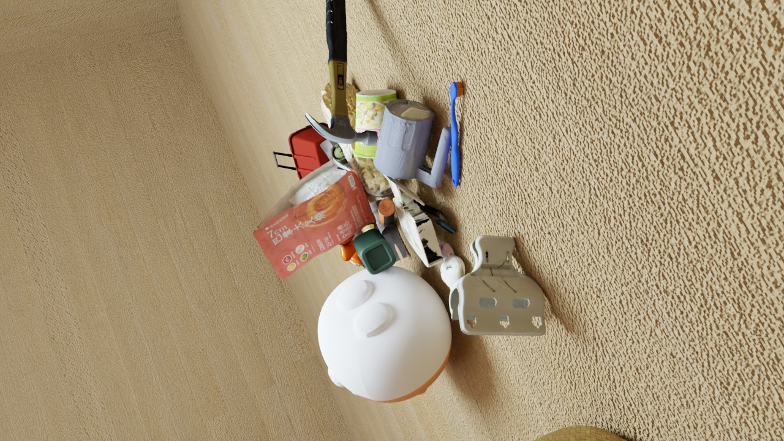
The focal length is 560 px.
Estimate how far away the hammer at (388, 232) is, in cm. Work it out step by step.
Edges: (379, 199), (399, 260)
Physical size across the line of sight ~ 12.2 cm
Apparent size = sqrt((399 - 379)**2 + (260 - 199)**2) = 64 px
Distance = focal length * physical size / apparent size = 560 * 12.2 / 64 = 106.8 cm
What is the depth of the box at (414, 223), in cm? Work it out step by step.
Edges: (393, 179), (430, 267)
Physical size across the line of sight ~ 16.8 cm
Apparent size = sqrt((430 - 393)**2 + (267 - 179)**2) = 95 px
Distance = focal length * physical size / apparent size = 560 * 16.8 / 95 = 99.0 cm
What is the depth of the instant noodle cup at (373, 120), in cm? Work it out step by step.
Edges: (374, 89), (371, 159)
Physical size across the line of sight ~ 12.4 cm
Apparent size = sqrt((374 - 371)**2 + (159 - 89)**2) = 70 px
Distance = focal length * physical size / apparent size = 560 * 12.4 / 70 = 99.2 cm
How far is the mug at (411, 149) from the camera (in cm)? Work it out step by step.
Edges: (418, 102), (401, 180)
Physical size across the line of sight ~ 12.7 cm
Apparent size = sqrt((418 - 401)**2 + (180 - 102)**2) = 80 px
Distance = focal length * physical size / apparent size = 560 * 12.7 / 80 = 88.9 cm
